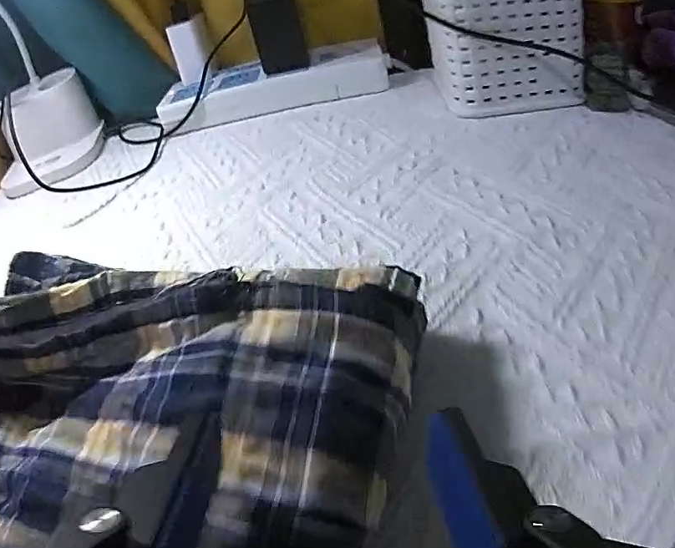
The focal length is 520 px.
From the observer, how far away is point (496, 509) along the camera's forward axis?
3.04 inches

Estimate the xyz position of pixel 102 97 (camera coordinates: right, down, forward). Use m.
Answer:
(-0.215, -0.164, 0.419)

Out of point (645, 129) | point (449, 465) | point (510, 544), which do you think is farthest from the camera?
point (645, 129)

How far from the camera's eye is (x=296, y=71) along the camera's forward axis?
0.38 meters

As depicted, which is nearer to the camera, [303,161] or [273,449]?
[273,449]

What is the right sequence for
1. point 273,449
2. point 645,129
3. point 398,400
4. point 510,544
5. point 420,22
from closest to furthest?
point 510,544
point 273,449
point 398,400
point 645,129
point 420,22

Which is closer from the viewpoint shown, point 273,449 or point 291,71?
point 273,449

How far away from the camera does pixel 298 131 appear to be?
0.35 m

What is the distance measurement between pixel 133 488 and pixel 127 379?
86mm

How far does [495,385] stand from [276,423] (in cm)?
8.4

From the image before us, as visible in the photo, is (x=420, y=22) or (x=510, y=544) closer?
(x=510, y=544)

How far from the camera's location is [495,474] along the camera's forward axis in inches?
3.43

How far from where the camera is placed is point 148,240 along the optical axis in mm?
292

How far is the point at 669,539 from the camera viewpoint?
117 millimetres

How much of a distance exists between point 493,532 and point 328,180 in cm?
24.8

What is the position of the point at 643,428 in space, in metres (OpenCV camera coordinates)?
(0.105, 0.052, 0.147)

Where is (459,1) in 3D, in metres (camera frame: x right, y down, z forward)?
(0.073, -0.163, 0.270)

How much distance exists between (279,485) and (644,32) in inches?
16.06

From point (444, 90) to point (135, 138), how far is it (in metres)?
0.27

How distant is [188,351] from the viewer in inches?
6.14

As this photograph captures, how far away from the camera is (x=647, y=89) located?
28.3 centimetres

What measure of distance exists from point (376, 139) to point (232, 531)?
0.27m

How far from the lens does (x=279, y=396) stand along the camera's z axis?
13.9cm
